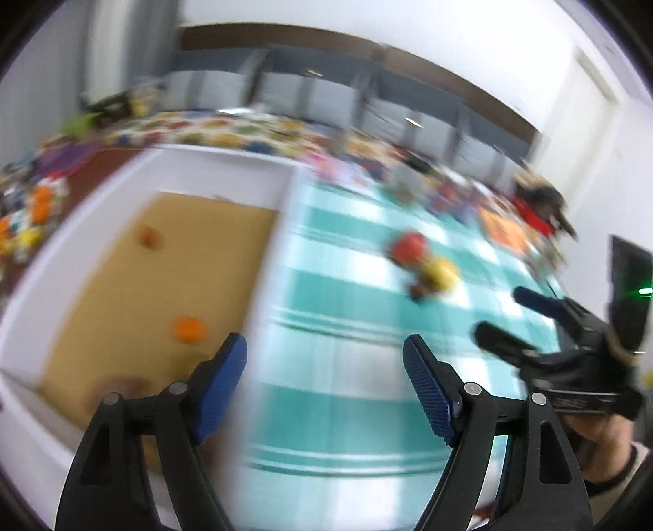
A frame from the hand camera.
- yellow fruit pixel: (440, 272)
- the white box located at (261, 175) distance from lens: 40.7 centimetres.
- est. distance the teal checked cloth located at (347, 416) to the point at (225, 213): 37.7 centimetres.
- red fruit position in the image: (409, 246)
